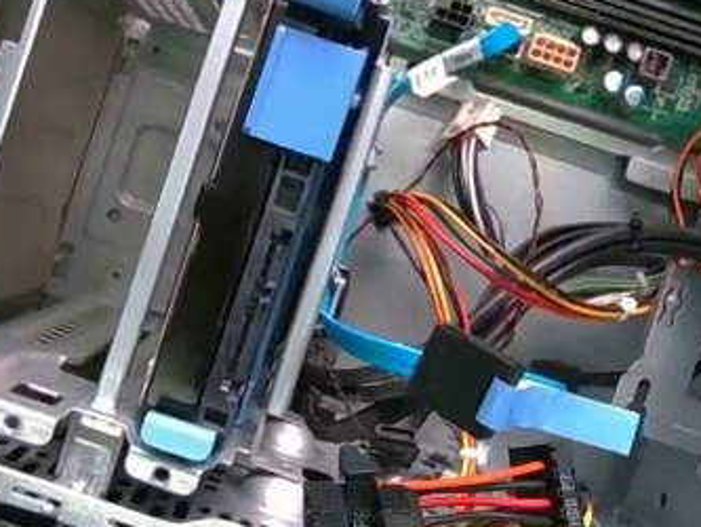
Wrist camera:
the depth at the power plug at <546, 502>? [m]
Somewhere near 0.183 m.
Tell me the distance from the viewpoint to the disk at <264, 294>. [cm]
About 19.4 cm from the camera.
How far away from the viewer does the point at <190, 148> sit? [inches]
I'd say 7.4 in.
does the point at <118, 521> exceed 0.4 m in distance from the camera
no
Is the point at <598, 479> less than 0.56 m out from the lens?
yes
